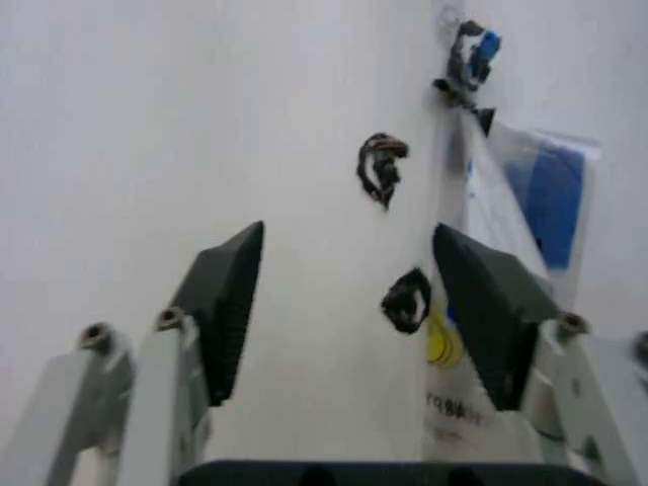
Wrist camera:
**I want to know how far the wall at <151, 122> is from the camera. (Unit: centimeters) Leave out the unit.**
35.4

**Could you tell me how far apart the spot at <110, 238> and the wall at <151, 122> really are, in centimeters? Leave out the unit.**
10.5

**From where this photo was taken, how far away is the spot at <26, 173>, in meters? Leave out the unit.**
0.339

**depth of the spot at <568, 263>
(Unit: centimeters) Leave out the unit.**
39.2

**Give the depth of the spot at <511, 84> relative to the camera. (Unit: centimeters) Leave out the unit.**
41.5

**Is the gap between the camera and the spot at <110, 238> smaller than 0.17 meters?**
No

